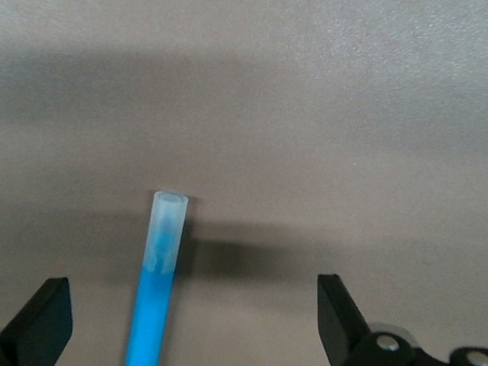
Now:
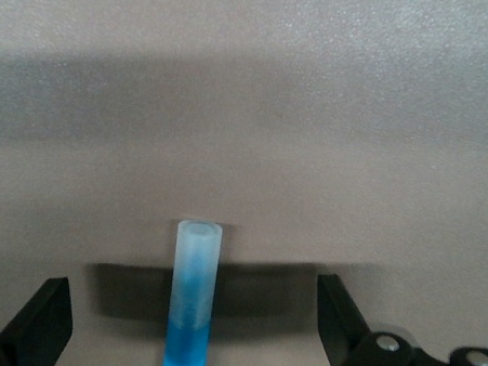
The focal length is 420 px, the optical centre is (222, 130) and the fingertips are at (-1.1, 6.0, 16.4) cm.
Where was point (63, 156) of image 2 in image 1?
[69, 134]
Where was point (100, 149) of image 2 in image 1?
[98, 131]
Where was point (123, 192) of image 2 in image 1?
[115, 165]
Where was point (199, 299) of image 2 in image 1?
[167, 251]
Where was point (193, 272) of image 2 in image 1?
[163, 230]
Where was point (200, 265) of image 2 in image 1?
[169, 225]
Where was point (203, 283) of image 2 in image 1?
[171, 239]
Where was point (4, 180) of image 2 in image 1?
[22, 149]
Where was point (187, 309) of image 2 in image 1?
[157, 258]
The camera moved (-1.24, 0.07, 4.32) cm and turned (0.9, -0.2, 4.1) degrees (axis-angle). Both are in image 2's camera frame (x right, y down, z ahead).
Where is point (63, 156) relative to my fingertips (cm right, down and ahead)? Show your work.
Match in image 1: (69, 134)
Lens distortion: small
With the camera's turn undone = (69, 134) rotated by (-0.9, 0.2, -4.1) degrees = (71, 151)
Shift in x = 71 − 63 = 8 px, too small to triangulate
Estimated depth ≈ 14.7 cm
Right of the camera = (x − centre x) × depth / focal length = (63 − 222) × 14.7 / 420 = -5.6 cm
Down from the camera = (y − centre y) × depth / focal length = (156 − 130) × 14.7 / 420 = 0.9 cm
Offset = (right, down, depth) − fingertips = (-5.6, 0.9, 14.7) − (-1.1, 6.0, 16.4) = (-4.5, -5.1, -1.7) cm
Between the fingers? no
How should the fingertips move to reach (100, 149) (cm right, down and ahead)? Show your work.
Match in image 1: (98, 131)
Lens distortion: small
With the camera's turn undone = (98, 131) rotated by (-0.9, 0.2, -4.1) degrees = (100, 146)
Shift in y = 146 − 149 = -3 px, too small to triangulate
Estimated depth ≈ 14.6 cm
Right of the camera = (x − centre x) × depth / focal length = (100 − 222) × 14.6 / 420 = -4.2 cm
Down from the camera = (y − centre y) × depth / focal length = (149 − 130) × 14.6 / 420 = 0.7 cm
Offset = (right, down, depth) − fingertips = (-4.2, 0.7, 14.6) − (-1.1, 6.0, 16.4) = (-3.1, -5.3, -1.8) cm
Between the fingers? no
